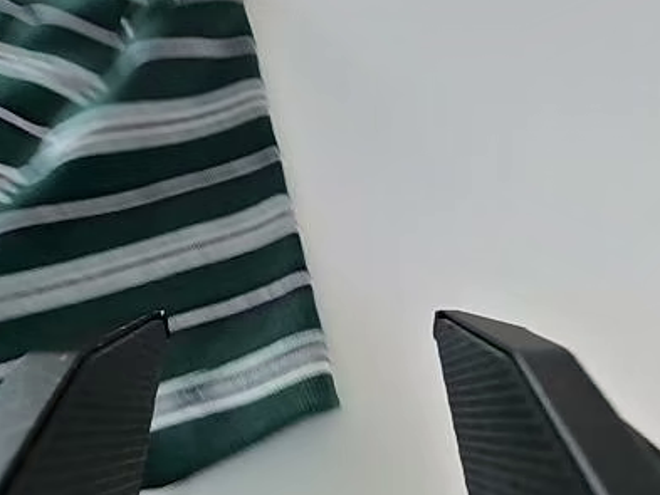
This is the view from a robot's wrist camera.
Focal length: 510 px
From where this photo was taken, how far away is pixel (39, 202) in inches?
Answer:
approximately 5.1 inches
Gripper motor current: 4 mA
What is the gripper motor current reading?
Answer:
The gripper motor current is 4 mA.
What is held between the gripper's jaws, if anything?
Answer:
Nothing, the jaws are open.
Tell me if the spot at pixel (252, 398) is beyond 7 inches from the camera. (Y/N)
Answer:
N
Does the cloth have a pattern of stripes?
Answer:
Yes, it's striped.
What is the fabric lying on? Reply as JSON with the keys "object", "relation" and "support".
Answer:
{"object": "fabric", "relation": "on", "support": "pale surface"}
